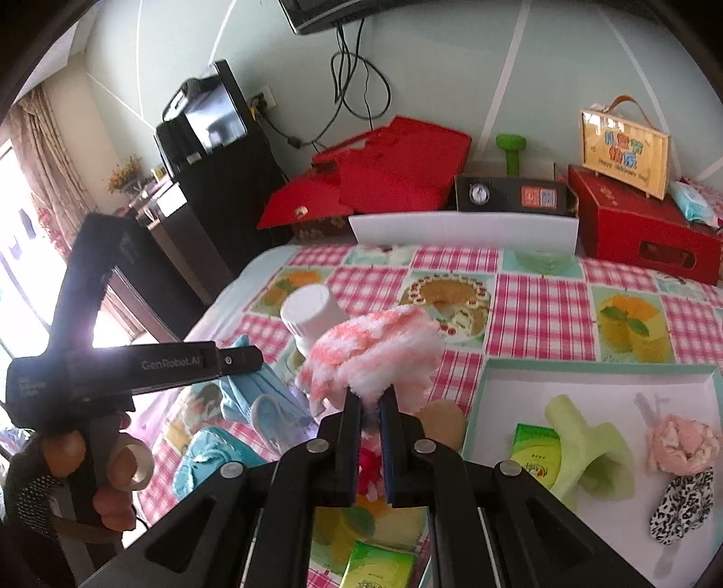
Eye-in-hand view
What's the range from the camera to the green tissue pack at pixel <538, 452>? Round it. Estimated at 15cm.
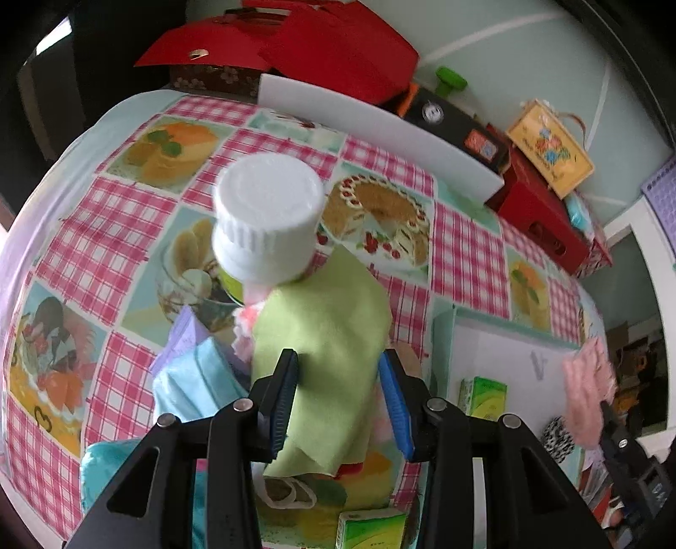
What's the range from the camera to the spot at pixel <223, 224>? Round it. Estimated at 10cm.
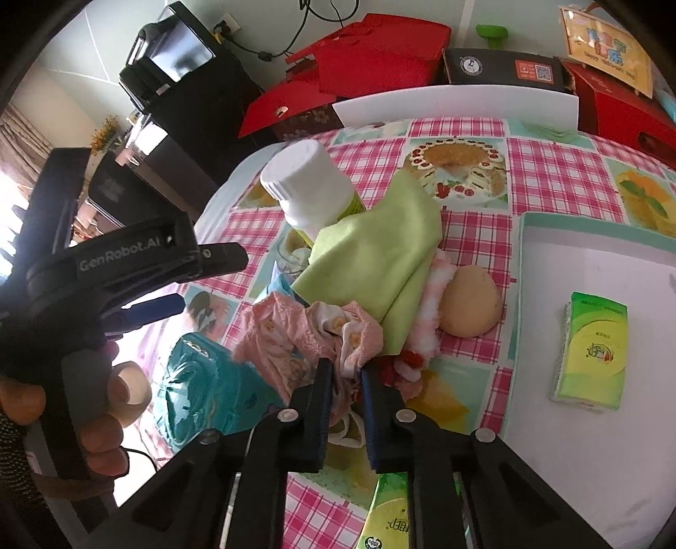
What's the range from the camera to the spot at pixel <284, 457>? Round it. Estimated at 6cm.
